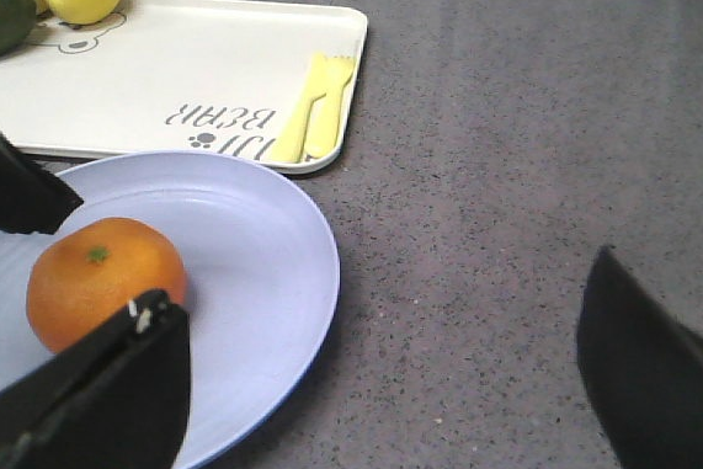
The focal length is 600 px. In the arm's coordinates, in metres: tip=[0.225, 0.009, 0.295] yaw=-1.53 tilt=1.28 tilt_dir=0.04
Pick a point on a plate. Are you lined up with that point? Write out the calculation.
Plate: pixel (254, 240)
Going straight down, the gripper lands: below the picture
Gap right in the picture ~ -0.079 m
Gap up in the picture ~ 0.201 m
Picture right, in the arm's axes = (cos(yaw), sin(yaw)) = (cos(-1.53), sin(-1.53)) = (0.041, -0.999)
Picture up, in the arm's axes = (-sin(yaw), cos(yaw)) = (0.999, 0.041)
Move = gap right * picture right + gap up * picture up = -0.079 * (0.041, -0.999) + 0.201 * (0.999, 0.041) = (0.198, 0.087) m
Goal = tip + move = (0.225, 0.009) + (0.198, 0.087) = (0.423, 0.096) m
Distance to move = sqrt(0.198**2 + 0.087**2) = 0.216 m
Lined up (within 0.02 m)? 0.216 >= 0.02, so no
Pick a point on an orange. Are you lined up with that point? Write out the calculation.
Orange: pixel (88, 275)
Going straight down, the gripper lands: below the picture
Gap right in the picture ~ -0.138 m
Gap up in the picture ~ 0.125 m
Picture right, in the arm's axes = (cos(yaw), sin(yaw)) = (cos(-1.53), sin(-1.53)) = (0.041, -0.999)
Picture up, in the arm's axes = (-sin(yaw), cos(yaw)) = (0.999, 0.041)
Move = gap right * picture right + gap up * picture up = -0.138 * (0.041, -0.999) + 0.125 * (0.999, 0.041) = (0.119, 0.143) m
Goal = tip + move = (0.225, 0.009) + (0.119, 0.143) = (0.344, 0.152) m
Distance to move = sqrt(0.119**2 + 0.143**2) = 0.186 m
Lined up (within 0.02 m)? 0.186 >= 0.02, so no
